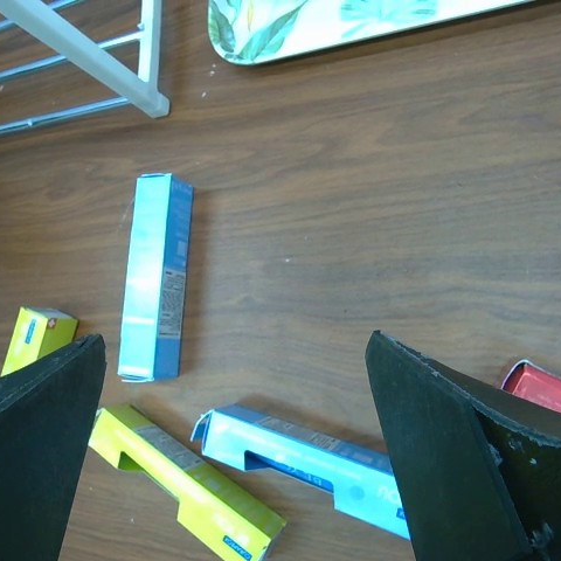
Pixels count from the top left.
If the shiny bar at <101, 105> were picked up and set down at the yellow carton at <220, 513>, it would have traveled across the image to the right.
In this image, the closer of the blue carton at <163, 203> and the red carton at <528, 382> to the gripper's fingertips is the red carton.
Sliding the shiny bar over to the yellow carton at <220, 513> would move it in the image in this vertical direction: down.
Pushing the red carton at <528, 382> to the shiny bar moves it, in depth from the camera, farther
